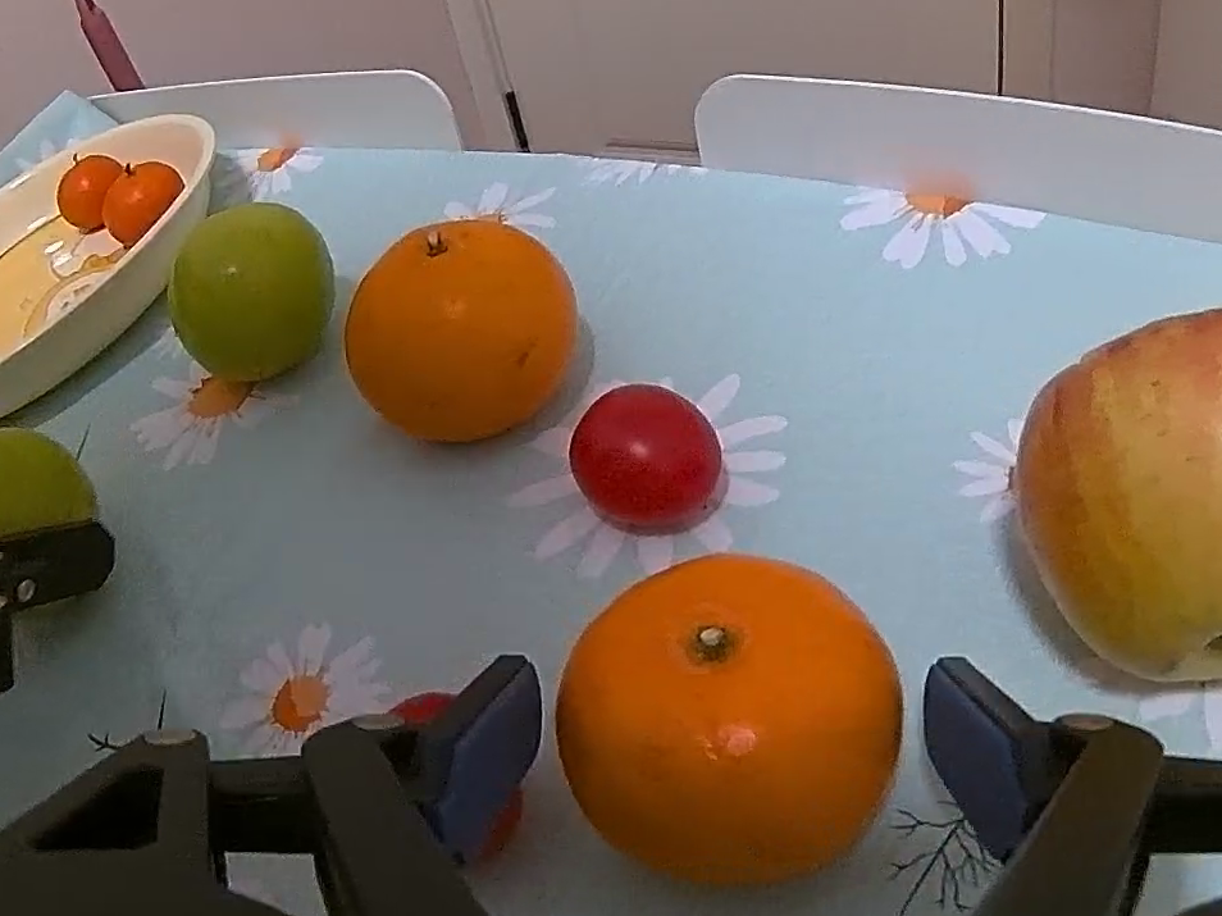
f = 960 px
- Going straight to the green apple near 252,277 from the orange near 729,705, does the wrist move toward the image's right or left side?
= left
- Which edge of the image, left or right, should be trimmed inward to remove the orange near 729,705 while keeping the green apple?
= right
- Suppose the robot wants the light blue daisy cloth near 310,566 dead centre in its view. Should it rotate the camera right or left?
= left
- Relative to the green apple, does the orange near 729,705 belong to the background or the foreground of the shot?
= the foreground
